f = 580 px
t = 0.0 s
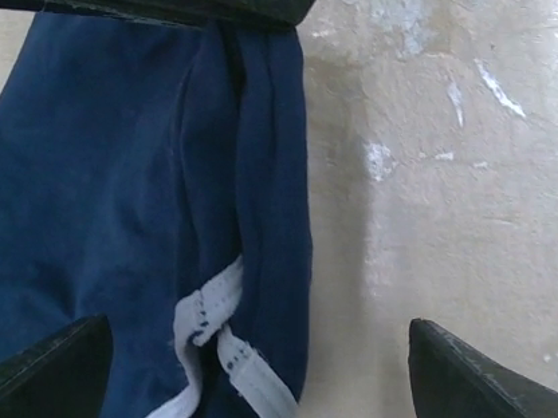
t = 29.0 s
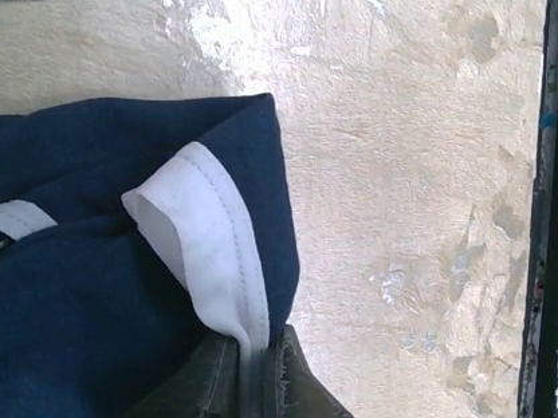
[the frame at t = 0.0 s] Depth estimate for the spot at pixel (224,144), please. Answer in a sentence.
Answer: From where the picture was taken, the spot at pixel (224,144) is about 12.5 cm away.
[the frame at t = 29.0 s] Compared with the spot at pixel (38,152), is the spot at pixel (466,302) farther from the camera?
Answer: yes
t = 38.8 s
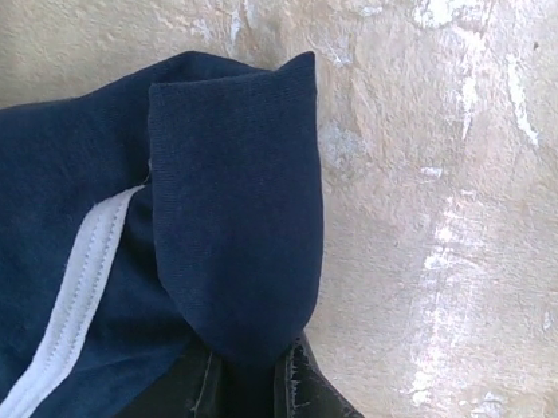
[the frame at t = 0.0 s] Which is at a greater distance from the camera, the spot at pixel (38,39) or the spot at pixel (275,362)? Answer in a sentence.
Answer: Seen from the camera, of the spot at pixel (38,39) and the spot at pixel (275,362) the further one is the spot at pixel (38,39).
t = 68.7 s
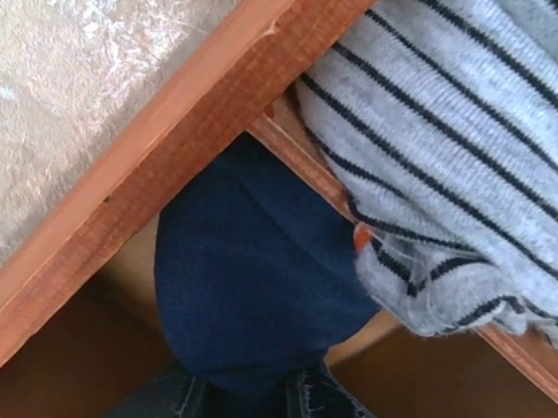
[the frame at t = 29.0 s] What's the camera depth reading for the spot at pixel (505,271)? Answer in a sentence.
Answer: By my estimate, the spot at pixel (505,271) is 18.9 cm from the camera.
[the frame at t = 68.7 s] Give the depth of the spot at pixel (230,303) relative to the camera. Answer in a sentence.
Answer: From the lens, the spot at pixel (230,303) is about 9.8 cm away.
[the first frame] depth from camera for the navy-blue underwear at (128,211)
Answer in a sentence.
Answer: By my estimate, the navy-blue underwear at (128,211) is 19.0 cm from the camera.
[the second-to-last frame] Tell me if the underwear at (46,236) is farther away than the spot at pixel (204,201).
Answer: yes
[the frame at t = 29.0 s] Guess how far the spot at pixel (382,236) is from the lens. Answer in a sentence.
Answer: The spot at pixel (382,236) has a depth from the camera of 16.9 cm.
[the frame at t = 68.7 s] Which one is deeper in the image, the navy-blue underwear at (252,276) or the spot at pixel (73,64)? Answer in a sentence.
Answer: Of the spot at pixel (73,64) and the navy-blue underwear at (252,276), the camera is farther from the spot at pixel (73,64).
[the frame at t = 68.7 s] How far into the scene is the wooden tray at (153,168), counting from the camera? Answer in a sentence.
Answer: The wooden tray at (153,168) appears at a camera distance of 7.8 cm.
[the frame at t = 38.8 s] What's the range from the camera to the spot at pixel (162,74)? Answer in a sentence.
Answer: The distance between the lens and the spot at pixel (162,74) is 12.6 cm.
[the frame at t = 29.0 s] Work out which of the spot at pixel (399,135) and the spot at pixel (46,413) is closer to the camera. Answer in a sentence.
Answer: Weighing the spot at pixel (399,135) against the spot at pixel (46,413) for camera distance, the nearer is the spot at pixel (46,413).
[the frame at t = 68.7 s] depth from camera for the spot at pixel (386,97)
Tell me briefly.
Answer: The depth of the spot at pixel (386,97) is 7.6 cm.
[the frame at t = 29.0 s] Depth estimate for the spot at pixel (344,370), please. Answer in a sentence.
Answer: The scene depth at the spot at pixel (344,370) is 17.2 cm.
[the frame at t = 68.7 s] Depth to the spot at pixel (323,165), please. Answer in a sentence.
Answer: The picture puts the spot at pixel (323,165) at a depth of 8.2 cm.
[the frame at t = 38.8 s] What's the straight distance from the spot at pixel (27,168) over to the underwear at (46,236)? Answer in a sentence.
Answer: From the spot at pixel (27,168) to the underwear at (46,236) it is 1.6 cm.
